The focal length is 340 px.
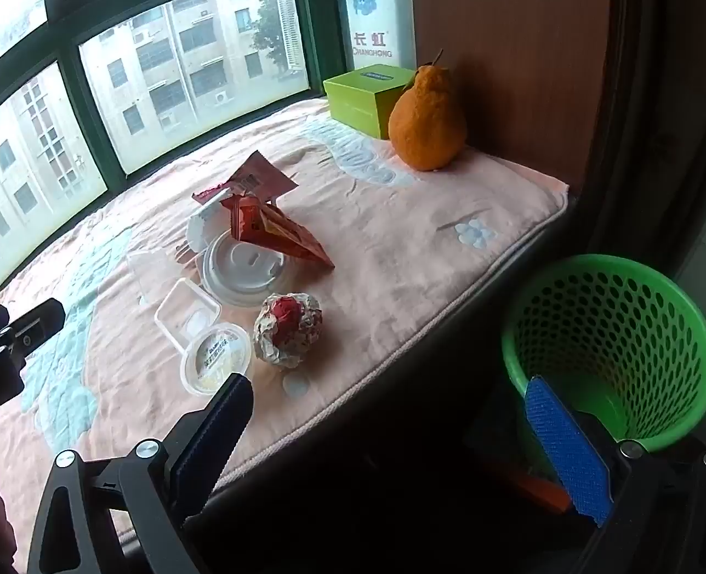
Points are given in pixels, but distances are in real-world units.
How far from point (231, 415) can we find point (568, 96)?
1.404ft

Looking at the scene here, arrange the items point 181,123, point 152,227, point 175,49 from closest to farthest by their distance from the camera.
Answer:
point 152,227 < point 175,49 < point 181,123

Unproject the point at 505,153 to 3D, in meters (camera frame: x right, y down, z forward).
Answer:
(0.213, -0.191, 0.418)

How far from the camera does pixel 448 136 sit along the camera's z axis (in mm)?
393

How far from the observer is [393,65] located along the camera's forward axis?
912mm

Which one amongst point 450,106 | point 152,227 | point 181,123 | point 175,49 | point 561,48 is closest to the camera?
point 561,48

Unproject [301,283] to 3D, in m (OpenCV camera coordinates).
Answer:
(-0.052, -0.003, 0.334)

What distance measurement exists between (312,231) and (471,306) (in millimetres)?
202

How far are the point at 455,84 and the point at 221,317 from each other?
438 mm

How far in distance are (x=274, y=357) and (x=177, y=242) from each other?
30.2 centimetres

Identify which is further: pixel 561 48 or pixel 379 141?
pixel 379 141

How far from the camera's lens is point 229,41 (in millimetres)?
639

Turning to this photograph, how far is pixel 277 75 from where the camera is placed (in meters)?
0.770

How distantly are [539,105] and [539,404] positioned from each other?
387 millimetres

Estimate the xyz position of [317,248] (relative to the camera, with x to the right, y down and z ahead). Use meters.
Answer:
(-0.038, -0.040, 0.350)

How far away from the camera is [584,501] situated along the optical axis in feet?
0.189

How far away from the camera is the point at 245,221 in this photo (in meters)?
0.293

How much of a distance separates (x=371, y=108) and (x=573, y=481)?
0.558 m

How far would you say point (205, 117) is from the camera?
2.386ft

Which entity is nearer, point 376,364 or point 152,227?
point 376,364

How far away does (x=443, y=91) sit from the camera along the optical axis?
0.380m

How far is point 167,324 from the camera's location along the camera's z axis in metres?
0.326

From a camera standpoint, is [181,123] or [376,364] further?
[181,123]
